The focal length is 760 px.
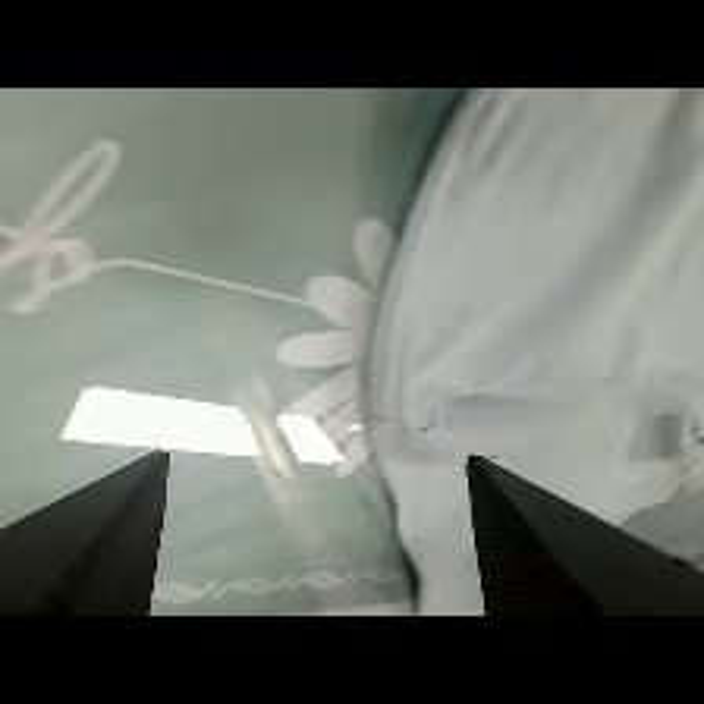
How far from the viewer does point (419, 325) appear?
26.1 centimetres

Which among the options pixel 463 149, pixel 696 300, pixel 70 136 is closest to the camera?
pixel 70 136

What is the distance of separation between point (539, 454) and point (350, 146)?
199mm

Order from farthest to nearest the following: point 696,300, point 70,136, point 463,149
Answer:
point 696,300, point 463,149, point 70,136

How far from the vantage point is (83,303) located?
0.624 feet

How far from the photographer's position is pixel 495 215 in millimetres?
252

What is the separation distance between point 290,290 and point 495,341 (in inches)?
3.93

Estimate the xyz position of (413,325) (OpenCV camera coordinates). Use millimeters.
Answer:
(29, -13, 259)

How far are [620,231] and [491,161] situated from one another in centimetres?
8.4

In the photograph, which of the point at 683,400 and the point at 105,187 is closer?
the point at 105,187

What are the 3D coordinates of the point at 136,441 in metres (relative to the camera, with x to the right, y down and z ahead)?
(-0.056, 0.023, 0.221)

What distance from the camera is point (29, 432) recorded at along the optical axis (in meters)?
0.200

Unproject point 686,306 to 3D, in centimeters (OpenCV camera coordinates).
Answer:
(16.8, -2.7, 35.4)

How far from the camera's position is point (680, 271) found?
334 mm

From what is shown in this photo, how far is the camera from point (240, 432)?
0.793 feet

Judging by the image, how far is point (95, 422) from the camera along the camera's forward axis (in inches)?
8.26

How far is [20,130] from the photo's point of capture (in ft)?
0.536

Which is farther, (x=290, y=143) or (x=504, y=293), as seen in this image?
(x=504, y=293)

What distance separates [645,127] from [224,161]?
0.164 m

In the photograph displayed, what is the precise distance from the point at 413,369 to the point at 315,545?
0.268 ft

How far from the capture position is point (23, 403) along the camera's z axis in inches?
7.70

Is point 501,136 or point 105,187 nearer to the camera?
point 105,187
